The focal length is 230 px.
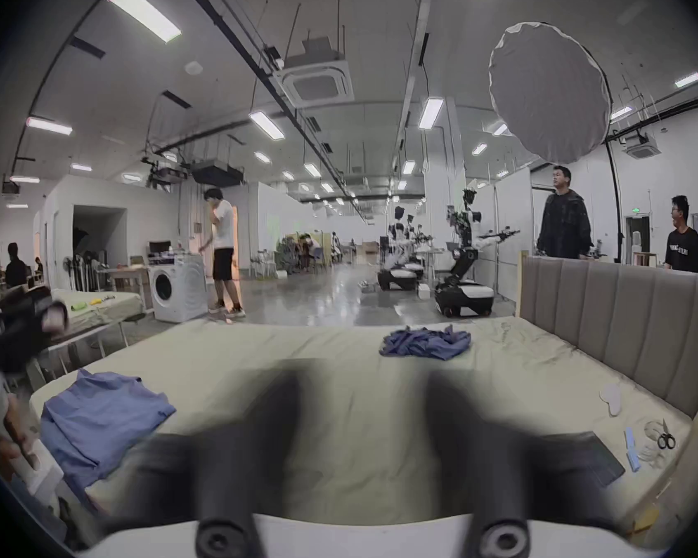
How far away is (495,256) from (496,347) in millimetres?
3005

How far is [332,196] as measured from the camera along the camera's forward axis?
27.201ft

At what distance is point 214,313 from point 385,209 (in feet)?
22.03

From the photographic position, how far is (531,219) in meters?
2.11

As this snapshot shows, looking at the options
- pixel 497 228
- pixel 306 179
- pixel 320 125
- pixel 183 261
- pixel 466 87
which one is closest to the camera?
pixel 183 261

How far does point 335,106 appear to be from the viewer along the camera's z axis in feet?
18.98

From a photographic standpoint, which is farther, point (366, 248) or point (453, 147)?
point (366, 248)

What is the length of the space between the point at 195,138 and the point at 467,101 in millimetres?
7377

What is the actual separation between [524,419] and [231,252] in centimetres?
335.5

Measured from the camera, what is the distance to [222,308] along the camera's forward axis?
3.32 m

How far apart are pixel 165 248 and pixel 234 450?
319.98 inches

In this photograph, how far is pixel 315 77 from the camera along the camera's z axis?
242.1cm

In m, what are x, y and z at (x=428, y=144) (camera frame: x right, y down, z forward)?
(2.212, -3.800, 5.654)

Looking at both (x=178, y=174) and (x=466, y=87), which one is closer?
(x=466, y=87)

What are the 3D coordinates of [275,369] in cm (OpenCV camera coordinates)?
(-25.4, 31.4, 75.7)

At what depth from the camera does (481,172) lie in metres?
8.12

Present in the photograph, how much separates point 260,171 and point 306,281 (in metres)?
5.34

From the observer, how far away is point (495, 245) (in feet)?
10.36

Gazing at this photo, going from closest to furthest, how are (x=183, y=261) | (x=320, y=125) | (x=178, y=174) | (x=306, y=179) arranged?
1. (x=183, y=261)
2. (x=178, y=174)
3. (x=320, y=125)
4. (x=306, y=179)

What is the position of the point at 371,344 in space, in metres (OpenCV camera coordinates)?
(0.094, 0.277, 0.969)

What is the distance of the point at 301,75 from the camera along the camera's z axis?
2354 millimetres

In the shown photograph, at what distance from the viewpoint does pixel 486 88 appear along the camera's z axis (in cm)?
412.6

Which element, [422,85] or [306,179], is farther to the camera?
[306,179]
